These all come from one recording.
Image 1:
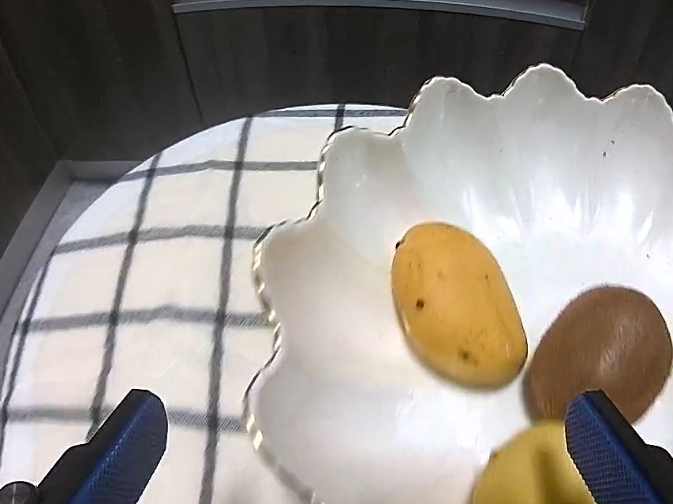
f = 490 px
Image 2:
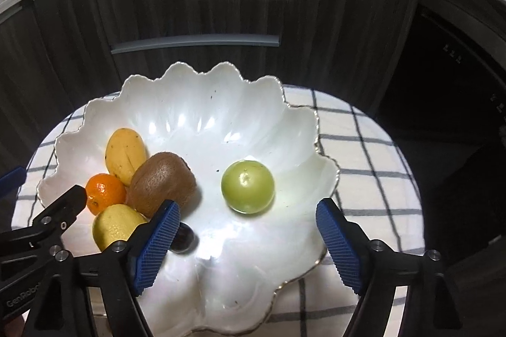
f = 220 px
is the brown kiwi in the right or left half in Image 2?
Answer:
Left.
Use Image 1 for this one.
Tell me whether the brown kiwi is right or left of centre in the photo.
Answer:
Right.
